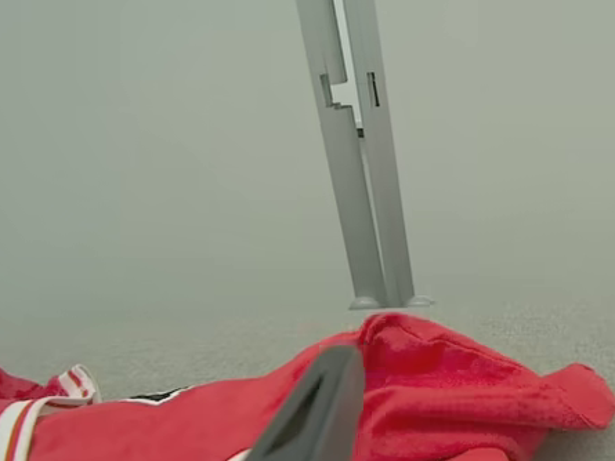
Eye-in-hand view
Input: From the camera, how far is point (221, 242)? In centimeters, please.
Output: Point (221, 242) sits about 86.6 centimeters away.
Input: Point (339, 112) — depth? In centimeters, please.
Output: The depth is 77.7 centimeters.
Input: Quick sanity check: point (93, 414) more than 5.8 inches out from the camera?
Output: Yes
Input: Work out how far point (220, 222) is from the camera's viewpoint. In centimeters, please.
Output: It's 85.9 centimeters away.
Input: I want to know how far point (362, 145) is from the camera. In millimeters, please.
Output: About 780 millimeters from the camera.
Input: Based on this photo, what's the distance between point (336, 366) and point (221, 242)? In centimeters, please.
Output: Somewhere around 77.0 centimeters.
